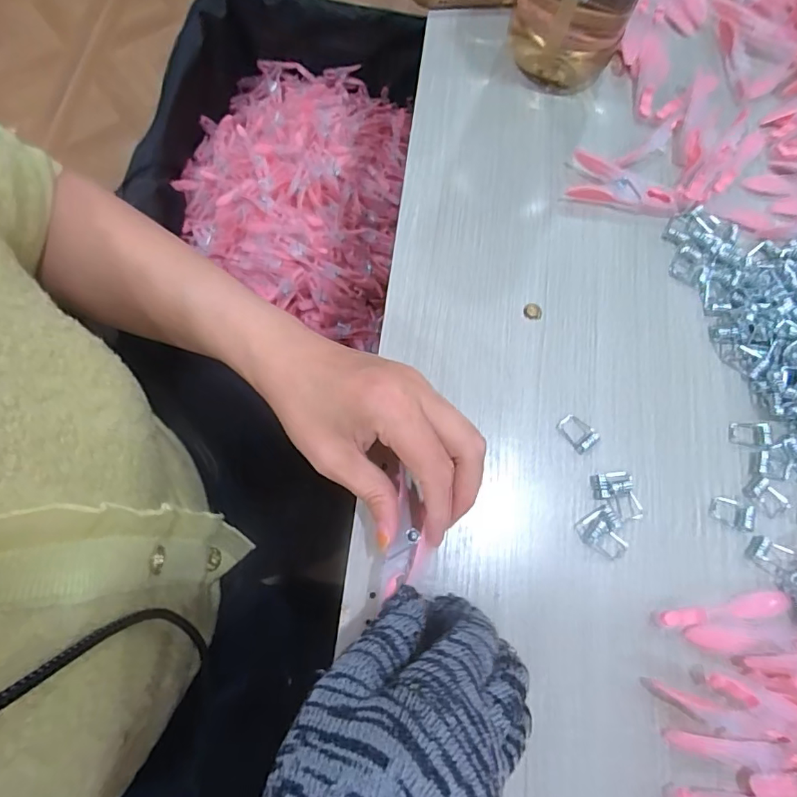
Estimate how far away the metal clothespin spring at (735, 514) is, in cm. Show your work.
Edge pixels: (709, 507), (755, 521)
True size ≈ 2.8 cm
Size in the image = √((755 − 709)² + (521 − 507)²) = 48 px
Focal length ≈ 500 px
Depth = focal length × true size ÷ size in the image = 500 × 2.8 ÷ 48 = 29.2 cm
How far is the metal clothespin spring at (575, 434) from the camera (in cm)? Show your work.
Edge pixels: (563, 417), (590, 449)
True size ≈ 2.5 cm
Size in the image = √((590 − 563)² + (449 − 417)²) = 42 px
Depth = focal length × true size ÷ size in the image = 500 × 2.5 ÷ 42 = 29.8 cm
